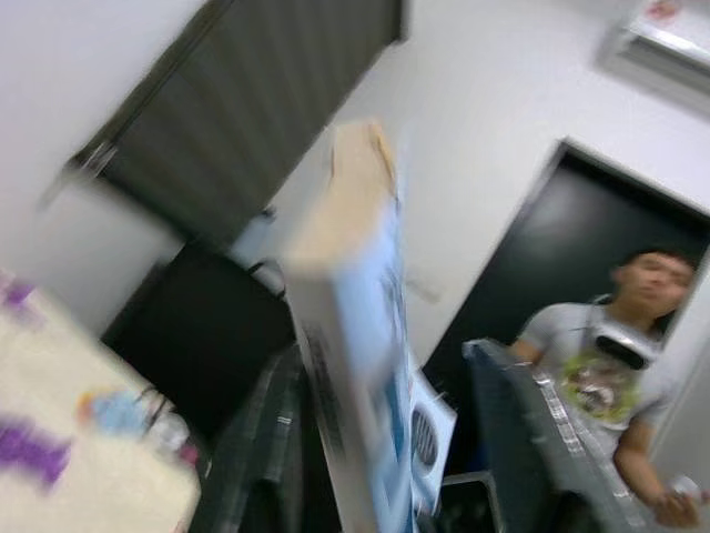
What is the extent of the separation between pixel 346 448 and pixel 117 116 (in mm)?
1050

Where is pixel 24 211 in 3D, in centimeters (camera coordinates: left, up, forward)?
(65.2, 10.6, 88.6)

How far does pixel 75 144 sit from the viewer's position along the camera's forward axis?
0.91 meters

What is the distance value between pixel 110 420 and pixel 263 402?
0.77 metres

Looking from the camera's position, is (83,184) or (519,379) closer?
(519,379)

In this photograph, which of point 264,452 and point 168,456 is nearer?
point 264,452

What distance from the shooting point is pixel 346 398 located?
0.283 ft

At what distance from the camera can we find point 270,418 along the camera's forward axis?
0.07 metres

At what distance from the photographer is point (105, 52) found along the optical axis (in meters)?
0.87

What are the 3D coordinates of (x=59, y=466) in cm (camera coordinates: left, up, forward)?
(36.4, -24.8, 55.2)

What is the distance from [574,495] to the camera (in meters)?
0.06

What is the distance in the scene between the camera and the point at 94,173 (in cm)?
96.6

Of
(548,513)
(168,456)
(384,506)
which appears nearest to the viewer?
(548,513)

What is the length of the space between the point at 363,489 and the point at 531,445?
4.4 centimetres

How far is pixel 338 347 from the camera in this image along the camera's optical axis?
0.265 feet

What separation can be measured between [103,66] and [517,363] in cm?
103.0

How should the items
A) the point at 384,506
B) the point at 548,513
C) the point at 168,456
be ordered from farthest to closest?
1. the point at 168,456
2. the point at 384,506
3. the point at 548,513

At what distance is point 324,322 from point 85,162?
1.05m

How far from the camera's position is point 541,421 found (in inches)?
2.95

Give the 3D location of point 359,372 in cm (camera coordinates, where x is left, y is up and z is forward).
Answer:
(-0.1, -2.0, 8.4)

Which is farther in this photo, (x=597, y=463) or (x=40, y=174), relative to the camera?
(x=40, y=174)

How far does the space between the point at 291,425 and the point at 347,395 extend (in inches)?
0.59

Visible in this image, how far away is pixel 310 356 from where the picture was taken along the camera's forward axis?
8.4 cm
